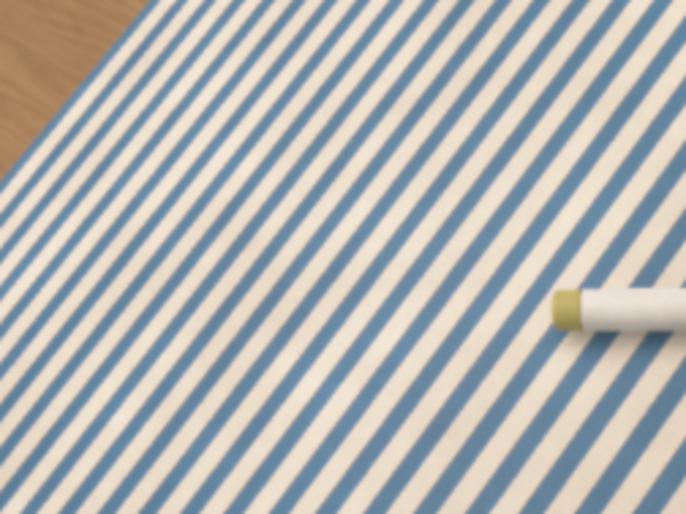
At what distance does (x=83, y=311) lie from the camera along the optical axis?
1.591 feet

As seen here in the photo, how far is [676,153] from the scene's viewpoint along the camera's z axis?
40.0 centimetres

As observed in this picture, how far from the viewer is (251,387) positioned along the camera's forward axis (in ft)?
1.419

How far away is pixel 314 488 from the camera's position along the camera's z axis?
0.403 metres

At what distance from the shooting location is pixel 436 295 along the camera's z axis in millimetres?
416

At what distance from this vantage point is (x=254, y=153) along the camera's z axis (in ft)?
1.585
